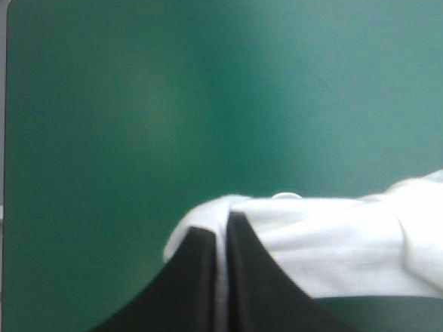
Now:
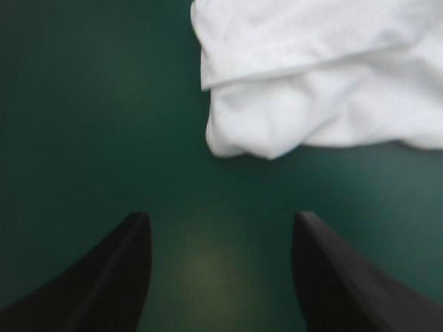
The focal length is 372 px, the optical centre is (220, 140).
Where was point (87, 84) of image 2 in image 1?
[143, 70]
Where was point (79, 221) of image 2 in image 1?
[115, 160]
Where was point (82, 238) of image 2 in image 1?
[114, 173]
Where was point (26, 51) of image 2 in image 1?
[106, 44]
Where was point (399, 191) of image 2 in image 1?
[336, 164]
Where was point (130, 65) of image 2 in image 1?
[175, 62]
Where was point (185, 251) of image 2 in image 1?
[185, 189]
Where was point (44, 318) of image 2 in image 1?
on the gripper
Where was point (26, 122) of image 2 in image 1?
[94, 90]
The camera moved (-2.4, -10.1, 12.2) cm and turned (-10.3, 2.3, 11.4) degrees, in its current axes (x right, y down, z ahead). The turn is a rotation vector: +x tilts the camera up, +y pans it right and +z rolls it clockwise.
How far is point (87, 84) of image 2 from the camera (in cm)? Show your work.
In image 1: (143, 70)
Lens distortion: small
Corrected for the turn = (143, 70) rotated by (10.3, -2.3, -11.4) degrees = (103, 16)
Shift in y = 16 - 84 = -68 px
Pixels from centre = 16 - 140 = -124 px
Depth = (focal length * move down - pixels from centre * move ahead) / shift = (372 * (-10.1) - (-124) * 12.2) / (-68) = (-3757.2 - (-1512.8)) / (-68) = -2244.4 / (-68) = 33.0 cm
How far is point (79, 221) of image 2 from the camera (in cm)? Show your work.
In image 1: (115, 160)
Lens distortion: small
Corrected for the turn = (115, 160) rotated by (10.3, -2.3, -11.4) degrees = (98, 115)
Shift in y = 115 - 221 = -106 px
Pixels from centre = 115 - 140 = -25 px
Depth = (focal length * move down - pixels from centre * move ahead) / shift = (372 * (-10.1) - (-25) * 12.2) / (-106) = (-3757.2 - (-305)) / (-106) = -3452.2 / (-106) = 32.6 cm
